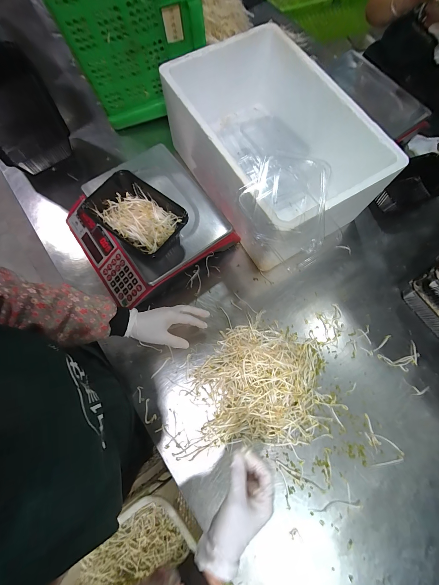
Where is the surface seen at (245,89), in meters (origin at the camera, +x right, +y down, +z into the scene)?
(0.071, -0.554, 0.657)

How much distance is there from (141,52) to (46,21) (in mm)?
693

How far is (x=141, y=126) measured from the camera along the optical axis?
741 millimetres

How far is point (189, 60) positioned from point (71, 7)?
0.783ft

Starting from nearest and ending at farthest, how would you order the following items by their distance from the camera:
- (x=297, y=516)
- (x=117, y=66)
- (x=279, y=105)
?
(x=297, y=516)
(x=117, y=66)
(x=279, y=105)

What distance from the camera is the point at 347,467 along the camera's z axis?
1.608 feet

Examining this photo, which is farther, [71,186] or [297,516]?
[71,186]

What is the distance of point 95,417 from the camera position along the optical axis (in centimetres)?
30.0

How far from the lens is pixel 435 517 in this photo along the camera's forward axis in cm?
46.5

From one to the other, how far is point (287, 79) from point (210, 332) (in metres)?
0.684

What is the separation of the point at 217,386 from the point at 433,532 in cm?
48.7

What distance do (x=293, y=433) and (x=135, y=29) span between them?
0.957m

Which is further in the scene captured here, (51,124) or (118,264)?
(51,124)

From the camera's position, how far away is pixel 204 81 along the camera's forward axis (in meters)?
0.606

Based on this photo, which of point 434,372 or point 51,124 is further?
point 51,124

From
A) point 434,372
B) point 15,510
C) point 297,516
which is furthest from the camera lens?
point 434,372

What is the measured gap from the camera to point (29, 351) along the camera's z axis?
270 mm

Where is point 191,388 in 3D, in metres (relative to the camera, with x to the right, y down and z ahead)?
(-0.060, 0.209, 0.522)

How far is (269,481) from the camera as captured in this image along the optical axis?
1.083ft

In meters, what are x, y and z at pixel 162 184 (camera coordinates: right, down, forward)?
(-0.135, -0.254, 0.565)

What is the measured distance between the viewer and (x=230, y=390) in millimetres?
513

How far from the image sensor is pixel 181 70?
55.8 cm

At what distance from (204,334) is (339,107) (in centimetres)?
58.2
